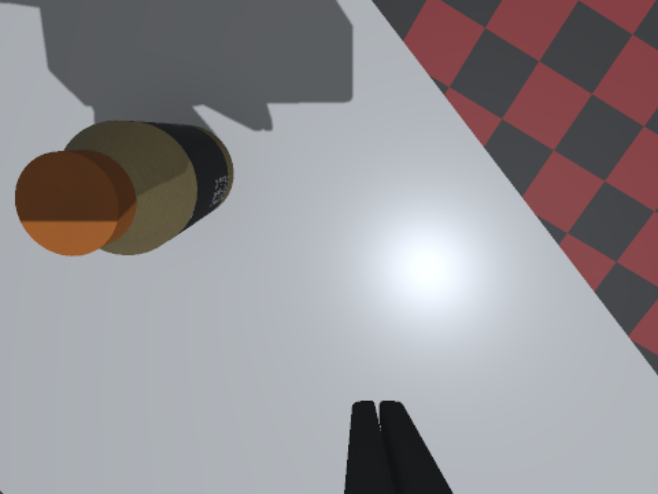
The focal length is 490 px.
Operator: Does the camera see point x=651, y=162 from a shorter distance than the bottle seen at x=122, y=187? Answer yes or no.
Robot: No
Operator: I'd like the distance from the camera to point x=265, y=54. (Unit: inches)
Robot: Around 9.5 inches.
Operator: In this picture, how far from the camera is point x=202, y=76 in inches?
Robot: It's about 9.6 inches away.
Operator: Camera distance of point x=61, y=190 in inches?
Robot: I'd estimate 5.3 inches.
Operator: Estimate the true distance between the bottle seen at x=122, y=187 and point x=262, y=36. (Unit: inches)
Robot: Best guess: 5.3 inches.
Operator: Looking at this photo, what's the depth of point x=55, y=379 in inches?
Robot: Approximately 11.1 inches.
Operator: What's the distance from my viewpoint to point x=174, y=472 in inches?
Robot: Close to 11.6 inches.
